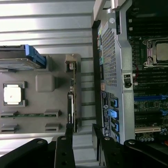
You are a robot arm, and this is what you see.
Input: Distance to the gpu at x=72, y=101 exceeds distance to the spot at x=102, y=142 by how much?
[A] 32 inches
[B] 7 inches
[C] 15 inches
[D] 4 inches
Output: B
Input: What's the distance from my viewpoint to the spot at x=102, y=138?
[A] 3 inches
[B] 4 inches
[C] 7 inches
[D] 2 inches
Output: B
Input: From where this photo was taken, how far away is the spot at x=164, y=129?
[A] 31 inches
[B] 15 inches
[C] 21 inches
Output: B
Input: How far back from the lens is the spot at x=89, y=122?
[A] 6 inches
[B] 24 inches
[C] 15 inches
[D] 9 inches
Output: C
